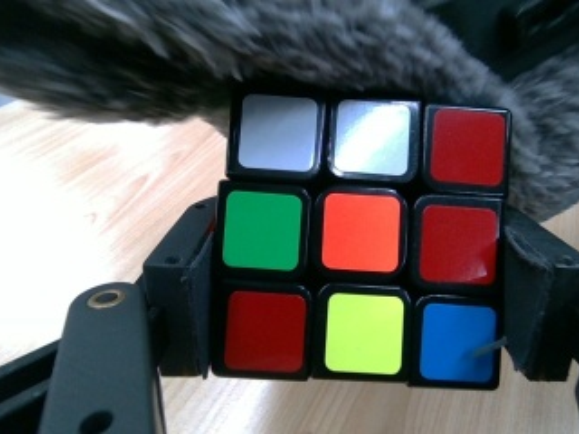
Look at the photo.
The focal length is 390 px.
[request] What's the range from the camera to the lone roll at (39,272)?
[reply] no lone roll in this image
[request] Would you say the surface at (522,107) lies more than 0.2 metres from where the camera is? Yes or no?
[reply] no
